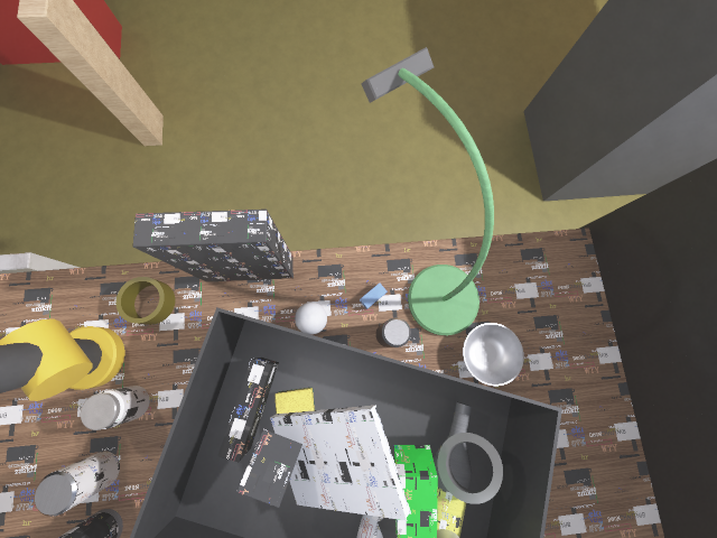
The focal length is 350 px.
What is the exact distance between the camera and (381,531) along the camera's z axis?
1.990ft

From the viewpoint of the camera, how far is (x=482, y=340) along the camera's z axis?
2.514 ft

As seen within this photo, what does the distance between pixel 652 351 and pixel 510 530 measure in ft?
1.434

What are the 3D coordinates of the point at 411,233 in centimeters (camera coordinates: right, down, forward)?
(26.5, -17.6, 175.4)

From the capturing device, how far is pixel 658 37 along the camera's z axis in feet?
3.705

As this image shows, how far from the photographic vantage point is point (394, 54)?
1980 millimetres

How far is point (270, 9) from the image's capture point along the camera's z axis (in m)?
2.013

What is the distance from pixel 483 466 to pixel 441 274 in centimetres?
40.0

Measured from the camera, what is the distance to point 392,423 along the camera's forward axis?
72.4 centimetres

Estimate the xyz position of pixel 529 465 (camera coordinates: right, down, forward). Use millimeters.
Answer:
(299, 344, 617)

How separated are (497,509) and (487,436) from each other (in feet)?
0.413

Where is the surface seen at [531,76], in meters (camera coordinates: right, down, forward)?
(0.974, -1.081, 1.984)

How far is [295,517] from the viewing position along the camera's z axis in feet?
2.231

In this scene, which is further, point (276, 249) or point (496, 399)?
point (496, 399)

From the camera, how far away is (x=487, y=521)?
0.691 m

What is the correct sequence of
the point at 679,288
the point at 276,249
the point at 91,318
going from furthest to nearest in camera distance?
1. the point at 91,318
2. the point at 679,288
3. the point at 276,249

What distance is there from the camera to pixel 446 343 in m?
0.766

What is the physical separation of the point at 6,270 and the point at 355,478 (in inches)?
59.15

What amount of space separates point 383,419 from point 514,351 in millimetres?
309

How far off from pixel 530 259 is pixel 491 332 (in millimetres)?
202

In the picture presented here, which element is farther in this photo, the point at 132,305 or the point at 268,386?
the point at 132,305

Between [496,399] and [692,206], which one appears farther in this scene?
[496,399]

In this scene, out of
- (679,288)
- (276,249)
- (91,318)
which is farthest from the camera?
(91,318)
